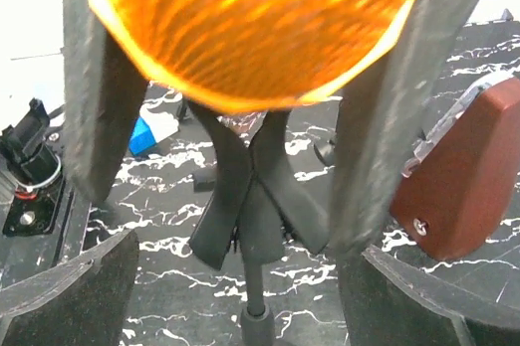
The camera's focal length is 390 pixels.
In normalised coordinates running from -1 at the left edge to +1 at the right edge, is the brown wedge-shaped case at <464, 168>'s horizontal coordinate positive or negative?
Positive
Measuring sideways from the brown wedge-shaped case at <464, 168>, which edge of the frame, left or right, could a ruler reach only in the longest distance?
Left
